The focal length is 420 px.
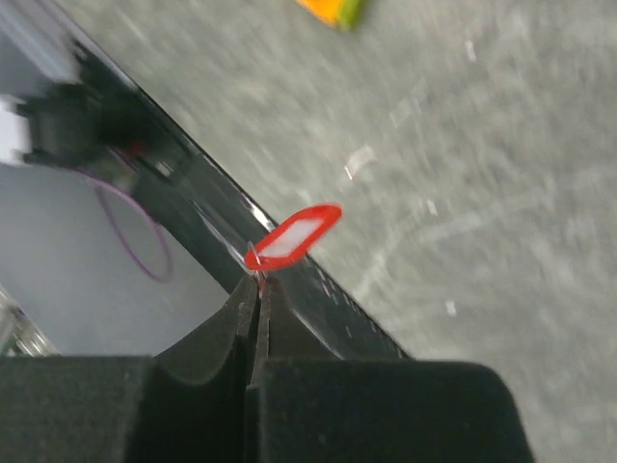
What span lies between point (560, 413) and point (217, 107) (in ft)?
1.58

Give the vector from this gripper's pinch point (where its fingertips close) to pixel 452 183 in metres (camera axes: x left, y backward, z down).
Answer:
(-0.153, -0.259, -0.063)

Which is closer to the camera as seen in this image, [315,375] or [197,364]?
[315,375]

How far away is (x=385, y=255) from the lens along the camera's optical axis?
45.1 centimetres

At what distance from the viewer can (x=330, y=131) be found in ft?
1.43

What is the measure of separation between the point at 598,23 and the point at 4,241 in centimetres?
85.3

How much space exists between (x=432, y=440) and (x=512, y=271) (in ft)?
1.39

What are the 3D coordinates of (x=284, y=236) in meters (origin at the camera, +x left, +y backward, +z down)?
(0.009, -0.147, 0.002)

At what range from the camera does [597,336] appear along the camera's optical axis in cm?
40.0

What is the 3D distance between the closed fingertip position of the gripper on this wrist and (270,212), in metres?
0.34

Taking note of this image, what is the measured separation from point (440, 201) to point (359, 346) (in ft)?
0.63

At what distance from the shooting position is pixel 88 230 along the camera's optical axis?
0.60 metres

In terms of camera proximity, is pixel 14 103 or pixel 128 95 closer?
pixel 14 103

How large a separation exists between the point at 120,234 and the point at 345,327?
0.34 metres

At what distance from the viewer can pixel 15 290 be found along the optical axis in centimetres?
71.5

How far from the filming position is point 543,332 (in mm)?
415

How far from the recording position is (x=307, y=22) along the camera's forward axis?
16.27 inches

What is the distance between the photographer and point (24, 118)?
1.233ft

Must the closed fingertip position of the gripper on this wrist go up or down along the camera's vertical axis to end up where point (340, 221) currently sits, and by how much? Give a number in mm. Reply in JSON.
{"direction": "up", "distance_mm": 29}

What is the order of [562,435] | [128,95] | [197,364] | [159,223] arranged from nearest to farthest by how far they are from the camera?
[197,364] < [562,435] < [128,95] < [159,223]

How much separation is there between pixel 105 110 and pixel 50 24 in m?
0.19

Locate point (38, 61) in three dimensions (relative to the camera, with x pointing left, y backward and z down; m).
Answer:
(0.374, -0.546, -0.235)

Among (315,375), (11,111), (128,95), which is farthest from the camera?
(128,95)

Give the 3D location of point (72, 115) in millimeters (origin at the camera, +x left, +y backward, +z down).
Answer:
(237, -401, -117)

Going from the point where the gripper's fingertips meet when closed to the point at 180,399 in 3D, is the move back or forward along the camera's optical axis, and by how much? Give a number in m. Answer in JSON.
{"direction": "back", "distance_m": 0.106}

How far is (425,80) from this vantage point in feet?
1.28

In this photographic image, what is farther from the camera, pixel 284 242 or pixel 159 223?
pixel 159 223
